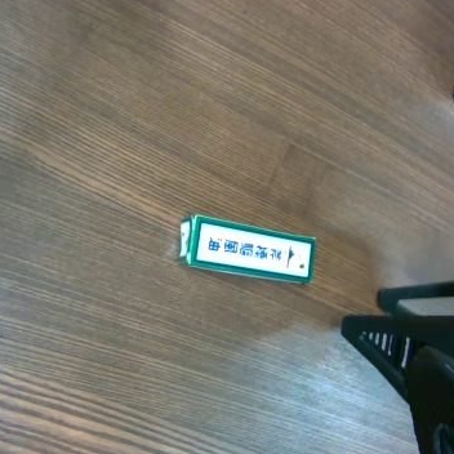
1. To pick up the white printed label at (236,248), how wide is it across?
2.3 cm.
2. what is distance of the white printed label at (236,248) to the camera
27.6 cm.
